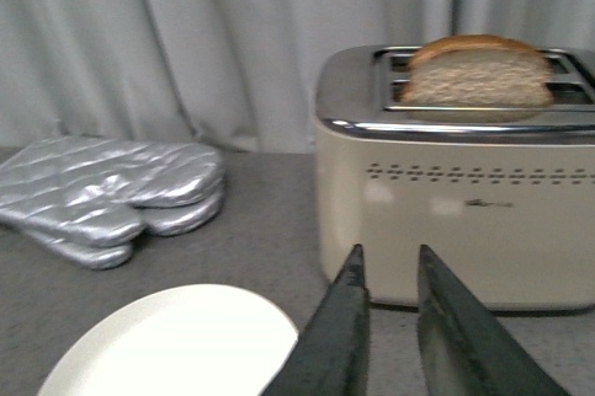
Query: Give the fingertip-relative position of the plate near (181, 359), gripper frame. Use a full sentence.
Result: In the end effector's own frame, reaching the plate takes a move of 5 in to the left, 10 in down and 6 in forward.
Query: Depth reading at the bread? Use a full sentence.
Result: By my estimate, the bread is 13 in from the camera.
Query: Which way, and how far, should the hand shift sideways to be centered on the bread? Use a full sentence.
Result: The sideways correction needed to align the end effector with the bread is 3 in to the right.
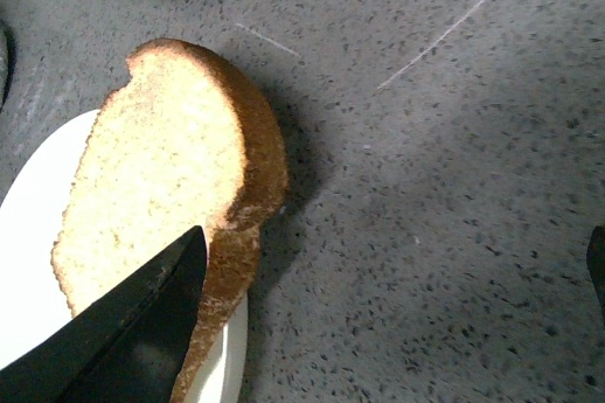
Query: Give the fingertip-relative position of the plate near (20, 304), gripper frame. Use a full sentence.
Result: In the end effector's own frame, reaching the plate takes a move of 7 in to the left, 5 in down and 3 in forward.
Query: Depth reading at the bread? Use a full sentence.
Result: By my estimate, the bread is 6 in from the camera.
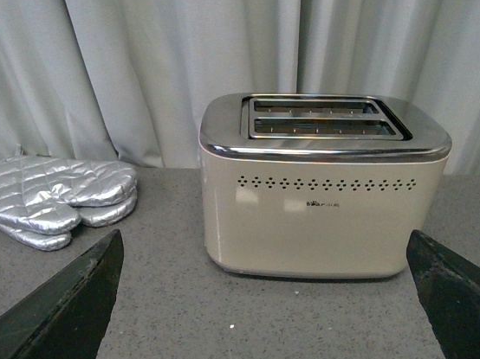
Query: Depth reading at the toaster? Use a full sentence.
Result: By my estimate, the toaster is 13 in from the camera.
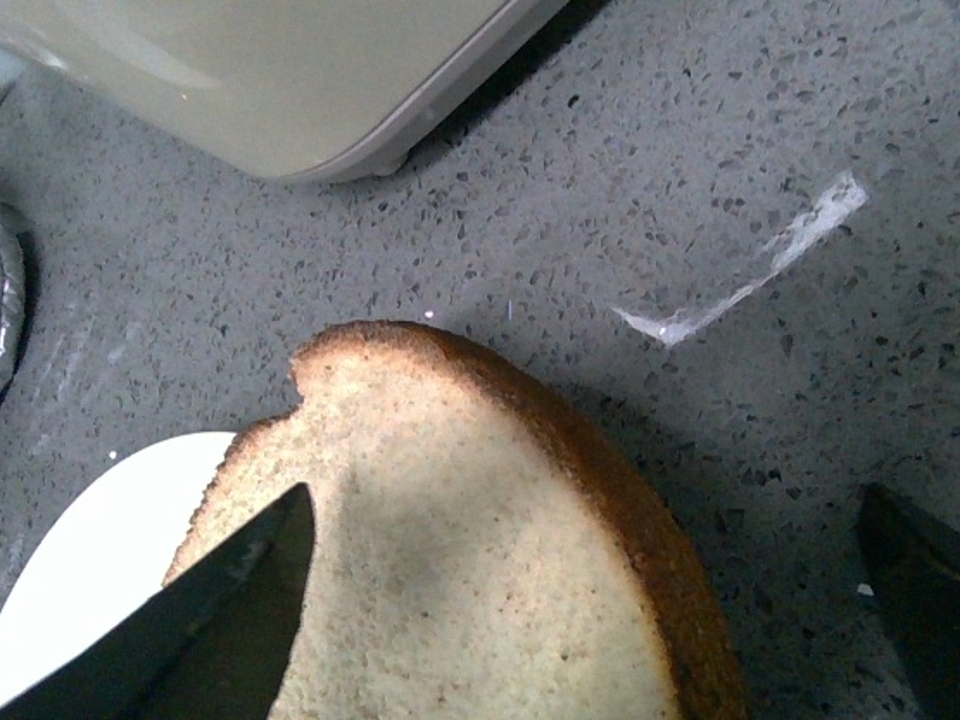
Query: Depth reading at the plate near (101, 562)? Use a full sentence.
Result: By my estimate, the plate is 7 in from the camera.
